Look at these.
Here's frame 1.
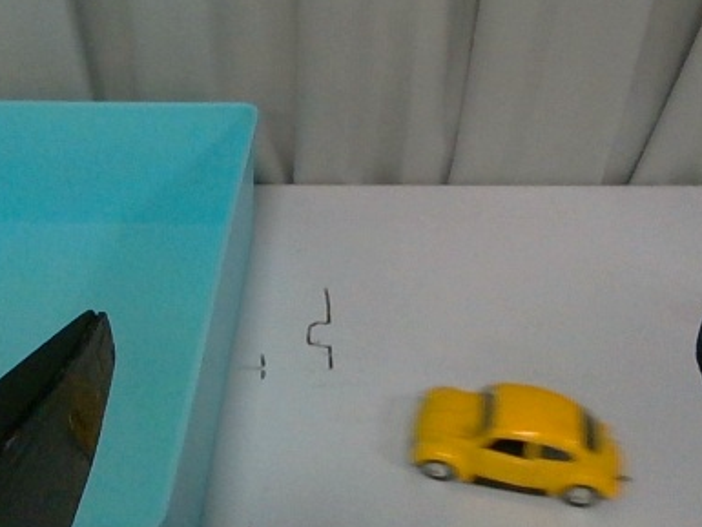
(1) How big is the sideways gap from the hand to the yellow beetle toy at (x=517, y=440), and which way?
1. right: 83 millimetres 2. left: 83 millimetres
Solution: 1. right: 83 millimetres
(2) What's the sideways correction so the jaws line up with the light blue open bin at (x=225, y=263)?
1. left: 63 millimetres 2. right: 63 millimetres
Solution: 1. left: 63 millimetres
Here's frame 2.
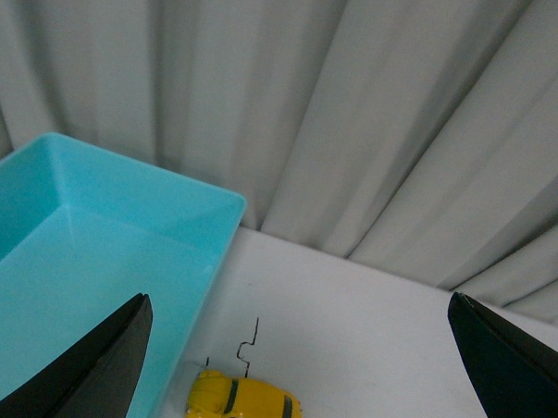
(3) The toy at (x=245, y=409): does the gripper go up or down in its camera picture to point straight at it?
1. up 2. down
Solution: 2. down
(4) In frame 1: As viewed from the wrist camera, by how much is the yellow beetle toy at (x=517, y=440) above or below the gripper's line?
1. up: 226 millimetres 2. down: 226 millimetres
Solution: 2. down: 226 millimetres
